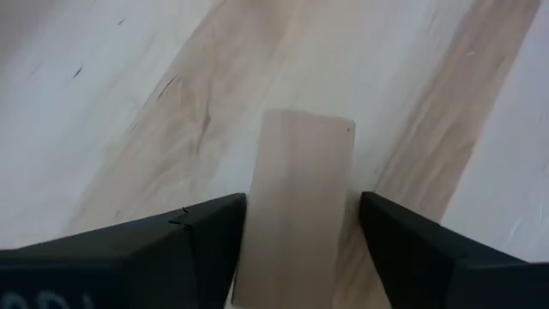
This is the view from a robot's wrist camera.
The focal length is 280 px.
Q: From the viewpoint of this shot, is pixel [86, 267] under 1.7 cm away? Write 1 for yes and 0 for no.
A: 0
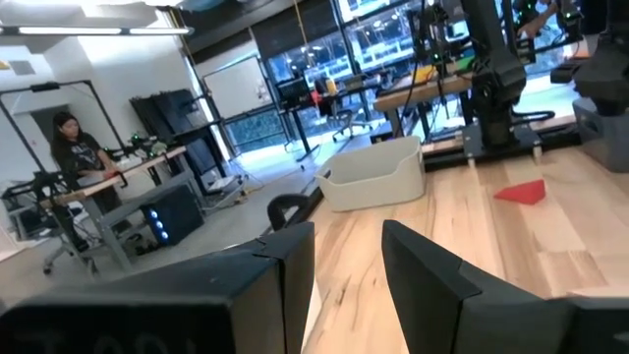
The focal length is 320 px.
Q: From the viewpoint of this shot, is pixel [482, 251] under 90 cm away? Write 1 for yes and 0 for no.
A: 1
